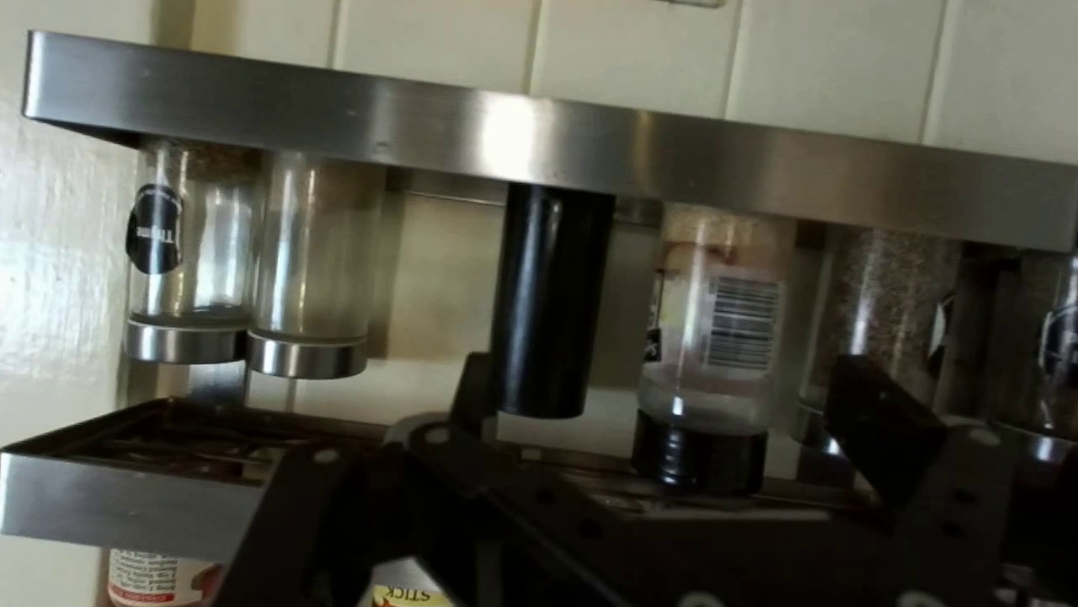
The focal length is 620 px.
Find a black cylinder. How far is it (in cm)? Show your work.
Position in the image: (551, 294)
Endpoints: (495, 296), (598, 309)
Size in the image = √((598 - 495)² + (309 - 296)²) = 104 px
True size ≈ 3.8 cm
Depth = focal length × true size / size in the image = 620 × 3.8 / 104 = 22.7 cm
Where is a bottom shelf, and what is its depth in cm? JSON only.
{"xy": [135, 502], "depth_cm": 18.7}
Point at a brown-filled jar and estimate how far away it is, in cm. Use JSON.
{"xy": [879, 312], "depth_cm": 20.8}
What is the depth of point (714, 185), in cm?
17.8
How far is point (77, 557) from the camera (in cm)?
26.2
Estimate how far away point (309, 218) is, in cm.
22.6
